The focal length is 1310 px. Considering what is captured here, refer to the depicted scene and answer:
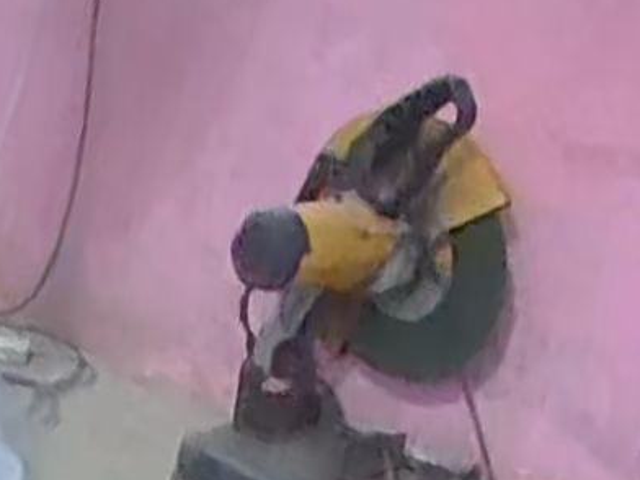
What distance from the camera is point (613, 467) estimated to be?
154.1 cm

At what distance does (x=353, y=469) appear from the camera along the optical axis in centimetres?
158.9

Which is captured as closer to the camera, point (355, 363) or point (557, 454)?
point (557, 454)

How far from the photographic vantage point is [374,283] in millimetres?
1568

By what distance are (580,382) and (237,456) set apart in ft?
1.395

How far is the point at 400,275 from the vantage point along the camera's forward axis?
5.077 feet

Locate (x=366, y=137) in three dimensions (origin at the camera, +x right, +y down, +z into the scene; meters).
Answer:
(0.051, -0.111, 1.438)

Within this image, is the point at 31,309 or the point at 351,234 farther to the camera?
the point at 31,309

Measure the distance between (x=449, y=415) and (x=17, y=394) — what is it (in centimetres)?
56.3

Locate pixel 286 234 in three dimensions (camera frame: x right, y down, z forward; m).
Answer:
(-0.038, -0.006, 1.471)

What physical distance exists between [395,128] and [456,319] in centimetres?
30.2

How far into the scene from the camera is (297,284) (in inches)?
62.92

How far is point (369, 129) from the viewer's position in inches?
56.09

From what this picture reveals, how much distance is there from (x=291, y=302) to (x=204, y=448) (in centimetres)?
21.2

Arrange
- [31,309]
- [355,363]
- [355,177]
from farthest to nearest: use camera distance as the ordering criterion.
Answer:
1. [31,309]
2. [355,363]
3. [355,177]

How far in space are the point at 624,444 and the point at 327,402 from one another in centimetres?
40.7

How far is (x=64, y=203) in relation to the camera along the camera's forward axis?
7.029 ft

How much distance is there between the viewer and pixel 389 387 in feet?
5.626

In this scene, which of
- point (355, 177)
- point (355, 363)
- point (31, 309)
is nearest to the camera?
point (355, 177)

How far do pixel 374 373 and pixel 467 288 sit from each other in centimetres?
19.1

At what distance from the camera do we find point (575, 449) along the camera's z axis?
5.041 ft

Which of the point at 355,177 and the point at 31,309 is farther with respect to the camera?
the point at 31,309

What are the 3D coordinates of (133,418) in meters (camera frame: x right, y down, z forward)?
(-0.270, 0.258, 1.869)
